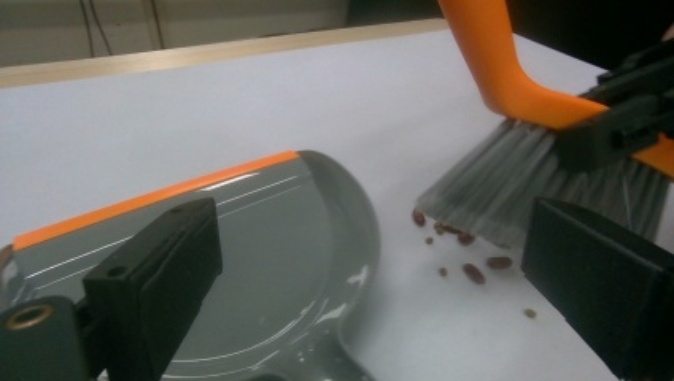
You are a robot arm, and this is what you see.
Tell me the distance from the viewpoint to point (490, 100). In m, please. Approximately 0.151 m.
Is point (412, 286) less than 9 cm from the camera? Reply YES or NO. NO
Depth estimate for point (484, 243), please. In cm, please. 22.7 cm, roughly.
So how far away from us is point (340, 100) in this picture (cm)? Maybe 34.7 cm.
